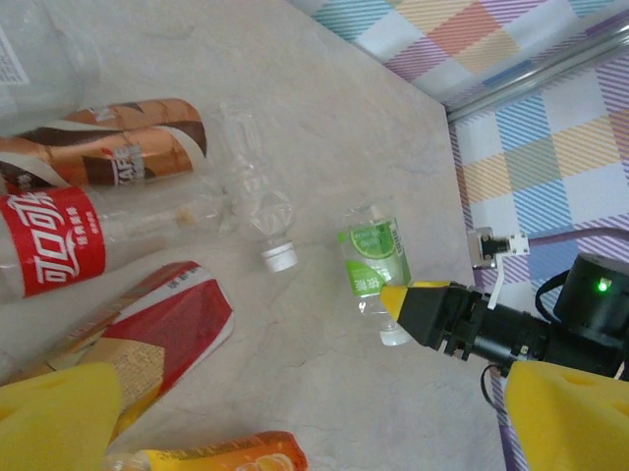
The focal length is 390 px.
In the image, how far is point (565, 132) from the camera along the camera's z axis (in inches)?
27.61

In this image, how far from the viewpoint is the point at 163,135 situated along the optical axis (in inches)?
11.07

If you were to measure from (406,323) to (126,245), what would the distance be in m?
0.254

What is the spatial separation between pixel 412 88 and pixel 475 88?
15.9 cm

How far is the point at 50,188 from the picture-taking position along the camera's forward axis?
240mm

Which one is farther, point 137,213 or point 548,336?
point 548,336

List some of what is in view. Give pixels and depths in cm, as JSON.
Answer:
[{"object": "cola bottle", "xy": [59, 246], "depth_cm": 22.1}]

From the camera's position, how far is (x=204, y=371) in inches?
12.86

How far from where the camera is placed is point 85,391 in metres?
0.080

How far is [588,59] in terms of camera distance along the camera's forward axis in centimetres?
66.4

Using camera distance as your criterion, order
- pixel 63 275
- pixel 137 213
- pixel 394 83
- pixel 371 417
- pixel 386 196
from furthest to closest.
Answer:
1. pixel 394 83
2. pixel 386 196
3. pixel 371 417
4. pixel 137 213
5. pixel 63 275

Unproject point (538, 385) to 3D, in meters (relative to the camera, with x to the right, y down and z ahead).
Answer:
(0.048, 0.031, 0.080)

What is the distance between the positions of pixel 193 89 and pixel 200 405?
0.295m

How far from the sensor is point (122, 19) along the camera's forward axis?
345 mm

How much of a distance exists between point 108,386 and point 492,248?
1.158ft

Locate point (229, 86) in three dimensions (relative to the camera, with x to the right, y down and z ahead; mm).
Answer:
(-86, -162, 415)

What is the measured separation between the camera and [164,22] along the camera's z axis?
376 millimetres

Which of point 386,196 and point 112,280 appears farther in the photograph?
point 386,196
